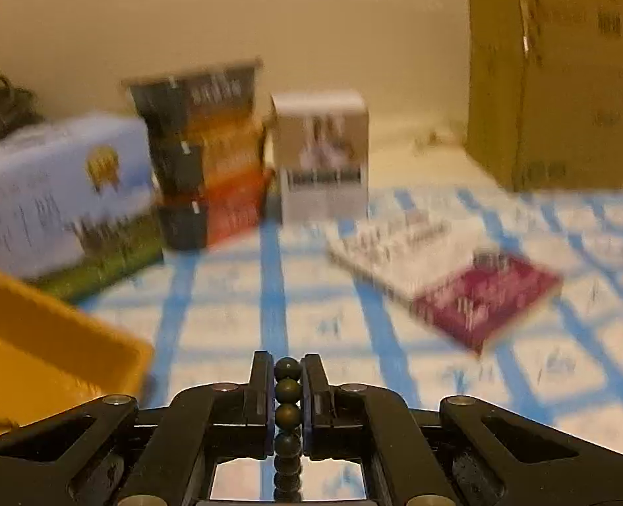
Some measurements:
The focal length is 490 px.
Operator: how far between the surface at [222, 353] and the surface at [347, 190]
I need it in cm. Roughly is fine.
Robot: 35
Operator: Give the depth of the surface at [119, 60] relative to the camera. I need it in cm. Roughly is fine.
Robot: 117
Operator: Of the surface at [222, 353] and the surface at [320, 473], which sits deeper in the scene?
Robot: surface at [222, 353]
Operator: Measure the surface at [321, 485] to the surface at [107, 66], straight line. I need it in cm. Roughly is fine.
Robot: 120
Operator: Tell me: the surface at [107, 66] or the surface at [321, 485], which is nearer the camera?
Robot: surface at [321, 485]
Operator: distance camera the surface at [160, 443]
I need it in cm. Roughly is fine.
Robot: 7
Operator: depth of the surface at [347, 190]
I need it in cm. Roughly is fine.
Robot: 73
